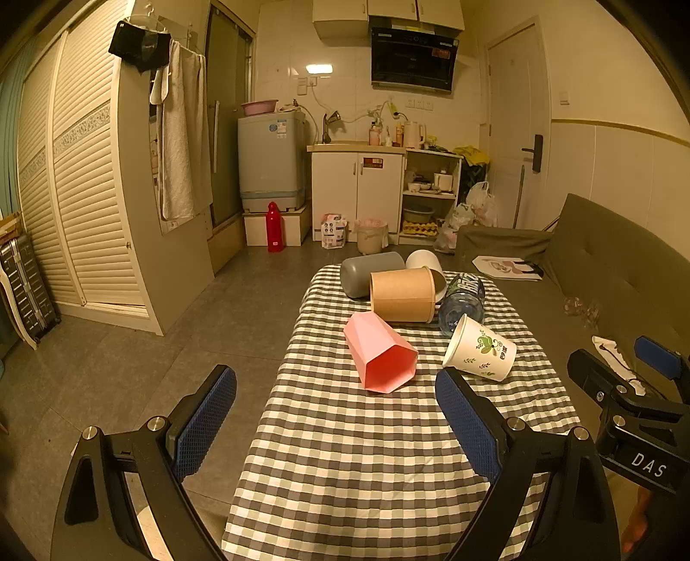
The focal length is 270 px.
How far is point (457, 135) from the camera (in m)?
1.925
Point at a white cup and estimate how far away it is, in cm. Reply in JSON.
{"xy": [478, 351], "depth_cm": 26.9}
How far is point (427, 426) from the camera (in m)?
0.241
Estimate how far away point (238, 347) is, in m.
1.083
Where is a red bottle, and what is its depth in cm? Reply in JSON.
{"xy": [274, 222], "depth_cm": 190.7}
